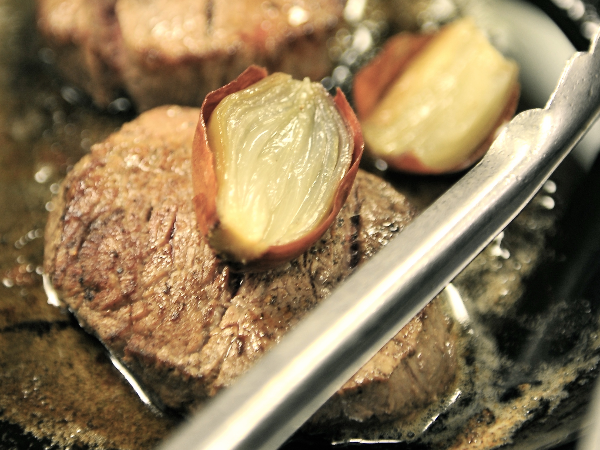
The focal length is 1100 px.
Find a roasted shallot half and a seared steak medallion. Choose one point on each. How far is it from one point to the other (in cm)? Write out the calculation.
Roasted shallot half: at (272, 166), depth ≈ 24.4 cm
Seared steak medallion: at (201, 296), depth ≈ 24.9 cm
Gap across the image ≈ 3.4 cm
Depth gap = 24.9 - 24.4 = 0.5 cm
Total distance = sqrt(gap across the image^2 + depth gap^2) = sqrt(3.4^2 + 0.5^2) = 3.4 cm
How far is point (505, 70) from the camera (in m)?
0.30
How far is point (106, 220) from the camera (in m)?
0.26
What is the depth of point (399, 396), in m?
0.24
